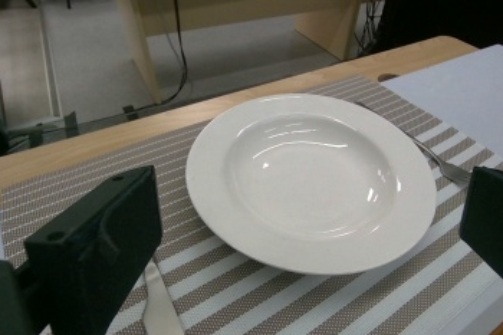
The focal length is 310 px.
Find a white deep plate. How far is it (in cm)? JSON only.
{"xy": [311, 179], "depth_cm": 30.0}
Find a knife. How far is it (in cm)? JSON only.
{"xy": [161, 308], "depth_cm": 21.4}
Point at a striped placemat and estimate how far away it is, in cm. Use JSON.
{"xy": [295, 302], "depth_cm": 22.2}
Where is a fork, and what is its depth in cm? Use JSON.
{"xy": [440, 163], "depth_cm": 33.2}
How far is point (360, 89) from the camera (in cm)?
43.4
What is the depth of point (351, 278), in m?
0.24
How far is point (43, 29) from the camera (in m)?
2.19
